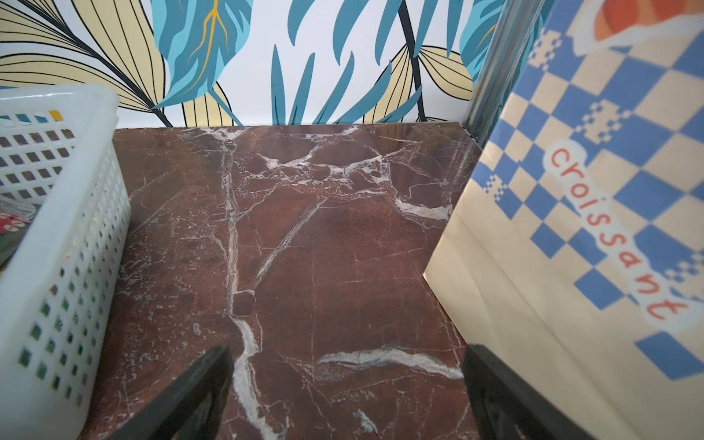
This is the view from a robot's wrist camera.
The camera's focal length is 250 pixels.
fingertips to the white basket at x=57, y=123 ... 245 mm to the left / 61 mm up / 154 mm forward
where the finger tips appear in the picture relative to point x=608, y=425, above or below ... above
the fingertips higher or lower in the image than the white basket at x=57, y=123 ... lower
